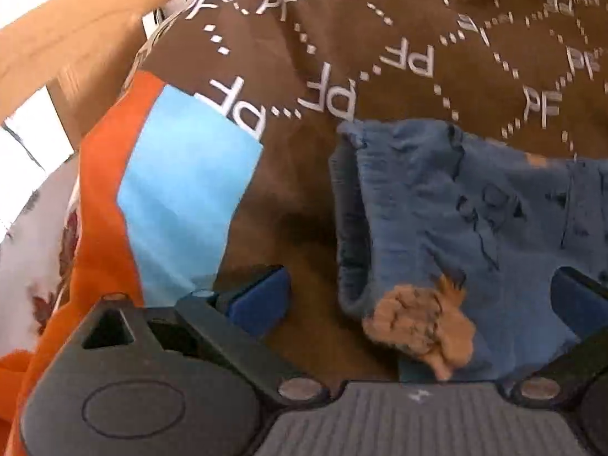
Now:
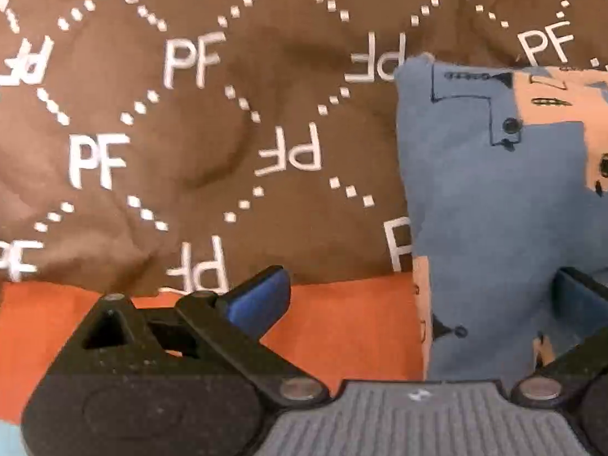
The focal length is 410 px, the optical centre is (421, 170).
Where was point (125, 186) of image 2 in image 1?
hidden
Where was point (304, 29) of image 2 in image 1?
[602, 106]
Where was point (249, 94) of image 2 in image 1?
[575, 140]
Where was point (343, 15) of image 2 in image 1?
out of view
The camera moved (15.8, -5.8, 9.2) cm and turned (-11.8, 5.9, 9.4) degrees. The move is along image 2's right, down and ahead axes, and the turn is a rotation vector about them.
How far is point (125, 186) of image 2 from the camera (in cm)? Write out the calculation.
In image 1: hidden, so can't triangulate
Depth ≈ 15.4 cm
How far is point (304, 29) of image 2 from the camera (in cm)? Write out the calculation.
In image 1: (602, 106)
Lens distortion: too large to triangulate
Depth ≈ 19.8 cm
